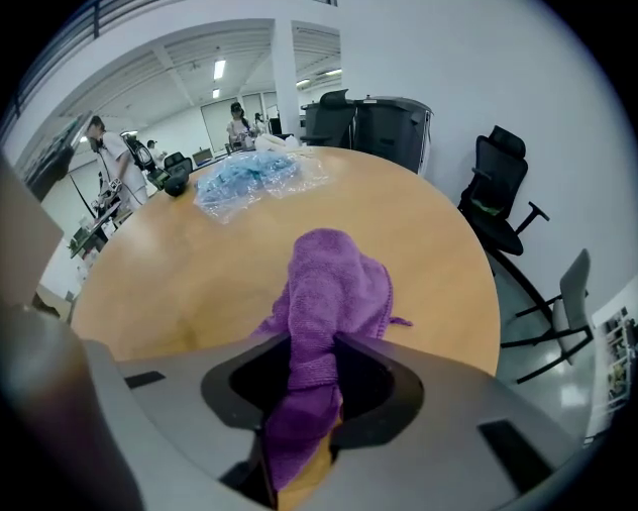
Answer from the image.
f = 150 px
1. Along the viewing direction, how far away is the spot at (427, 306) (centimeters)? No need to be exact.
12 centimeters
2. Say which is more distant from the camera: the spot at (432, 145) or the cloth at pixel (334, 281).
The spot at (432, 145)
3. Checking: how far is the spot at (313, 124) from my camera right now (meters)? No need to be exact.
1.38 meters
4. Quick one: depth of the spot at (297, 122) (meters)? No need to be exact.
1.73 meters
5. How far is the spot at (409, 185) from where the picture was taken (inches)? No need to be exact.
12 inches
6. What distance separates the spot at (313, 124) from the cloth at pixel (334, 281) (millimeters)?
1941 millimeters
